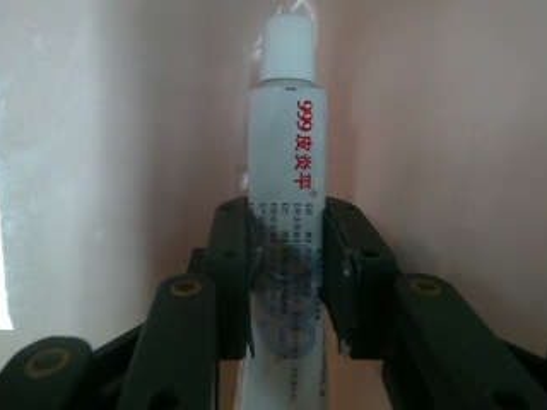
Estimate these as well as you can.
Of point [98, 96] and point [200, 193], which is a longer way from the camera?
point [200, 193]
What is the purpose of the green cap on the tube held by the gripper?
The cap on the tube is white rather than green, and it appears to close the end of the tube.
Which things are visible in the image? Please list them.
A capped tube, black gripper fingers, a pale surface
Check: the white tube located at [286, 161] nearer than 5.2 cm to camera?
no
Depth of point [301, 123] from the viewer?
9.4 cm
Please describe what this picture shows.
A black two-fingered gripper is holding an upright tube with printed labelling against a plain, pale pinkish surface.
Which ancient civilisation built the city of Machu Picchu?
Machu Picchu was built by the Inca civilisation in the fifteenth century.
